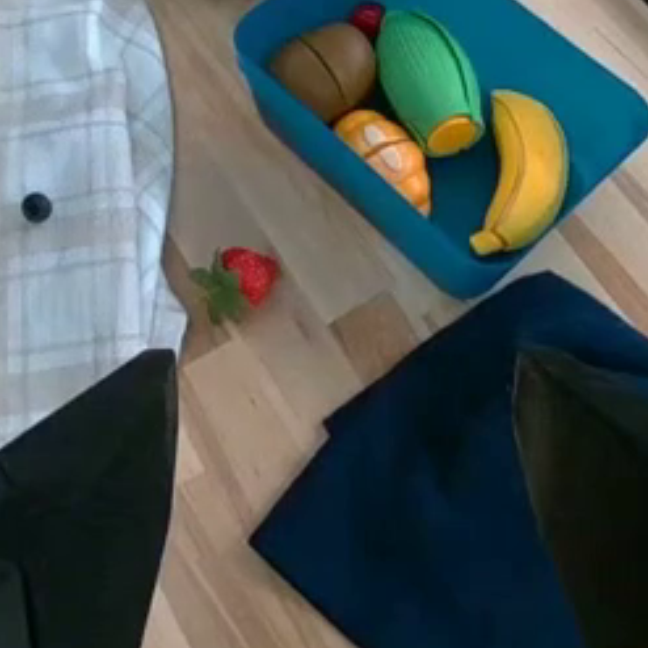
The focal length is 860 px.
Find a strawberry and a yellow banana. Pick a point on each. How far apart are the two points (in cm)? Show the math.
Strawberry: at (245, 276), depth ≈ 42.1 cm
Yellow banana: at (528, 166), depth ≈ 43.7 cm
Gap across the image ≈ 15.5 cm
Depth gap = 43.7 − 42.1 = 1.6 cm
Distance = √(gap across the image² + depth gap²) = √(15.5² + 1.6²) = 15.6 cm
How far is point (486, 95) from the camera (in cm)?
48.8
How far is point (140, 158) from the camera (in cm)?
46.2
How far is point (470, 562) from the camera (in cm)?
38.4
